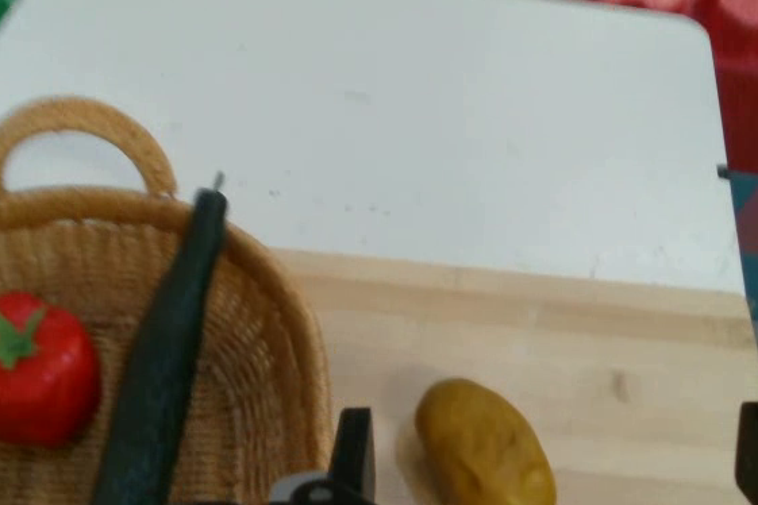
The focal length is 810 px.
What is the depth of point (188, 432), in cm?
45.3
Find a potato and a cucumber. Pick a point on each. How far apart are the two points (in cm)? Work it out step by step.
Potato: pixel (484, 455), depth ~ 40.6 cm
Cucumber: pixel (147, 412), depth ~ 39.1 cm
Difference in the image plane ~ 16.4 cm
Depth difference = 40.6 - 39.1 = 1.5 cm
Total distance = sqrt(difference in the image plane**2 + depth difference**2) = sqrt(16.4**2 + 1.5**2) = 16.5 cm
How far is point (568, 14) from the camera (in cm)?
75.6
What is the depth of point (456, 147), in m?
0.638
